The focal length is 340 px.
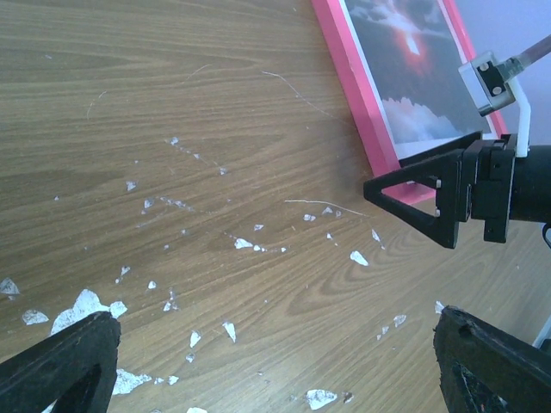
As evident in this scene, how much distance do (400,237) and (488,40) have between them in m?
0.452

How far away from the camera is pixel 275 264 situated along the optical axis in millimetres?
252

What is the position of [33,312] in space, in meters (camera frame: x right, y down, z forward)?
(-0.121, 0.052, 0.168)

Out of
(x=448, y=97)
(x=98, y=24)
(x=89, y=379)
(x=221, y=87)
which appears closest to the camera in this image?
(x=89, y=379)

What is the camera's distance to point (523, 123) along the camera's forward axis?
228 mm

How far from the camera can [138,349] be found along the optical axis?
0.189 metres

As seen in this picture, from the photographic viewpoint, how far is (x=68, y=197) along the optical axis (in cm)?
19.0

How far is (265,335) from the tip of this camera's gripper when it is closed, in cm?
14.7

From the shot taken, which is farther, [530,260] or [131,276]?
[530,260]

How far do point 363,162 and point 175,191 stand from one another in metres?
0.197

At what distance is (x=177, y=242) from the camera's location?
0.217 m

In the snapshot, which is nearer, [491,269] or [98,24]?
[98,24]

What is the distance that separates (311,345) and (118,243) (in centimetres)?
15.3

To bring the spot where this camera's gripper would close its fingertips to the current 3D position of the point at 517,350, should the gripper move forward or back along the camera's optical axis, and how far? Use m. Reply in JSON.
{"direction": "back", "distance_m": 0.027}

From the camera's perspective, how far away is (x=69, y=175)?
0.193m

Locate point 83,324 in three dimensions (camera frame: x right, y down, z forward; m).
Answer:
(-0.047, 0.028, 0.083)

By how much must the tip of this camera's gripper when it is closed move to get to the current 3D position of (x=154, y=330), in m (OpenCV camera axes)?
(-0.070, 0.036, 0.100)

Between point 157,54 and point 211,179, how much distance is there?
0.328 feet

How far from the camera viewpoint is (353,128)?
34.5 centimetres

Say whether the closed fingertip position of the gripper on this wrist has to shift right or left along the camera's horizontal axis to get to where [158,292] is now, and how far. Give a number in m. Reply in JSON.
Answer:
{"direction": "left", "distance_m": 0.070}

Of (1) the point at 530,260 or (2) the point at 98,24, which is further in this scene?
(1) the point at 530,260

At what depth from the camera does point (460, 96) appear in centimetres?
48.7

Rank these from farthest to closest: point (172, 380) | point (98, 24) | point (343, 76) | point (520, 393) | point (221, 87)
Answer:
point (343, 76), point (221, 87), point (98, 24), point (172, 380), point (520, 393)

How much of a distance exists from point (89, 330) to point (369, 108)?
1.055ft

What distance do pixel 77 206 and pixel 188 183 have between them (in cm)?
6.9

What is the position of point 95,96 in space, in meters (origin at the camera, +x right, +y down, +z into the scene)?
(-0.114, -0.072, 0.212)

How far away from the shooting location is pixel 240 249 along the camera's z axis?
24.0 cm
